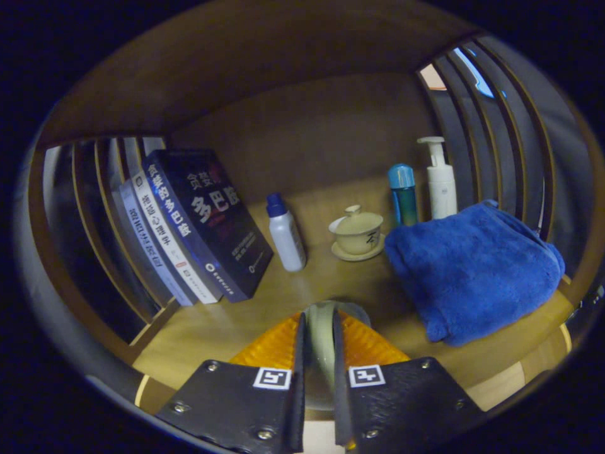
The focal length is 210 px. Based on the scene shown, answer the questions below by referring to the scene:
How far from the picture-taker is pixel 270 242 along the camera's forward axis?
41.2cm

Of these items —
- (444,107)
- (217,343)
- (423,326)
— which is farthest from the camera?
(444,107)

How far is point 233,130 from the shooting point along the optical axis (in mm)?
342

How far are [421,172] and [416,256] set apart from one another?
0.241 meters

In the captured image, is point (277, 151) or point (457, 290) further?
point (277, 151)

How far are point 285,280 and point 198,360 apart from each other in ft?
0.621

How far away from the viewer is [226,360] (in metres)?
0.166

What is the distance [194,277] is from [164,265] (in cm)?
5.5

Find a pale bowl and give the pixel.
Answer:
[321, 334]

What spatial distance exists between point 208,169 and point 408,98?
1.299ft

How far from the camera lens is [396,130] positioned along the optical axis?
0.309 m

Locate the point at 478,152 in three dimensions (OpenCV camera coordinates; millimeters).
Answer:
(250, -131, 197)

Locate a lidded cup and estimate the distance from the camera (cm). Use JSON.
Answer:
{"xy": [357, 232], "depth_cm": 26.7}

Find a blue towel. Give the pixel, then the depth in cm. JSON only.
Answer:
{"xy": [473, 268], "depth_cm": 13.1}

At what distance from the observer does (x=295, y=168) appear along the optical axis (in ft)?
1.178

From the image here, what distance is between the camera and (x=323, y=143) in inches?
13.28

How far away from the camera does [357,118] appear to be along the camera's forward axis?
312mm

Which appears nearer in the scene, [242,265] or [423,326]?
[423,326]

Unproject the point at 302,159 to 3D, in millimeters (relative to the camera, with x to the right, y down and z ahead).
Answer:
(-2, -138, 352)

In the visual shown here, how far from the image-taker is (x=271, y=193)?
0.379 meters
